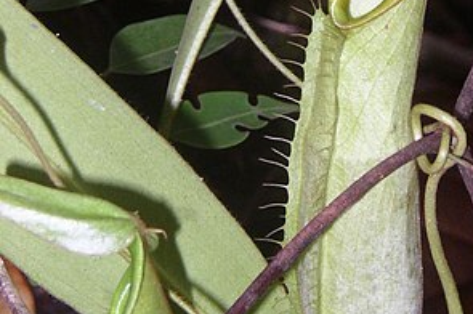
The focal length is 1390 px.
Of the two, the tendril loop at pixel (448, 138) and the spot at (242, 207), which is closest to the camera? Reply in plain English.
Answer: Should be the tendril loop at pixel (448, 138).
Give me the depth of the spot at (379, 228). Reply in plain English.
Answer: The spot at (379, 228) sits about 28.3 cm away.
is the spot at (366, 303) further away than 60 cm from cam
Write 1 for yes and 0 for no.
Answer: 0
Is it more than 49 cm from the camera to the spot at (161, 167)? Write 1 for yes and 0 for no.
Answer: 0
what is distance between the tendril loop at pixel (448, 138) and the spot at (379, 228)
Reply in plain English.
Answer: Close to 2.3 cm.
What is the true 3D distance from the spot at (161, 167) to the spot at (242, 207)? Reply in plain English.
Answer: Roughly 13.2 cm.
